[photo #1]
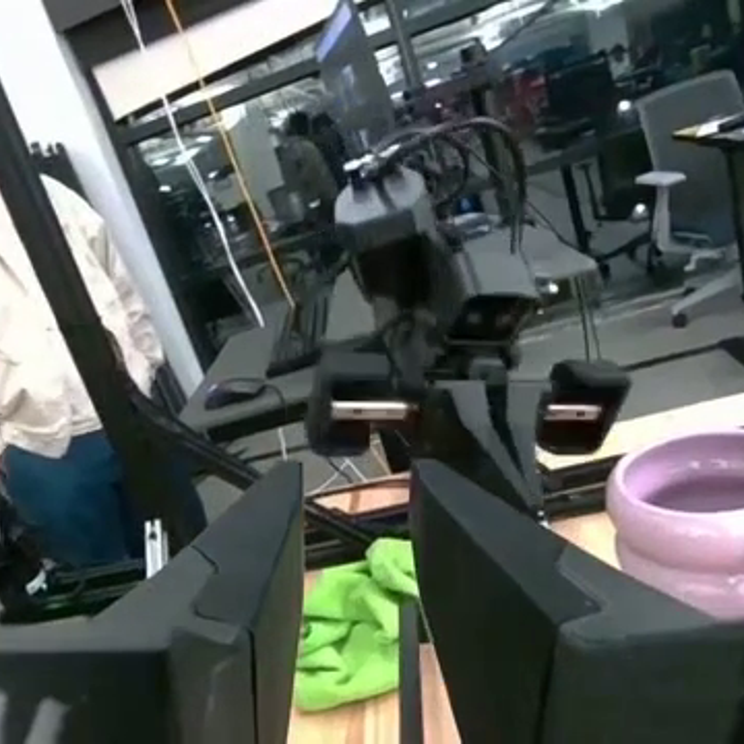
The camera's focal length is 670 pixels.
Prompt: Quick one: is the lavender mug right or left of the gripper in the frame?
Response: right

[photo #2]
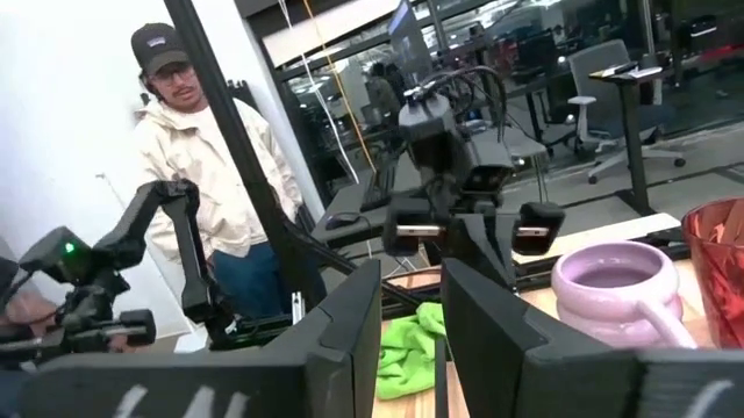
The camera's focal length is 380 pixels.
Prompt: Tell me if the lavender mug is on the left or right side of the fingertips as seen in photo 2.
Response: right

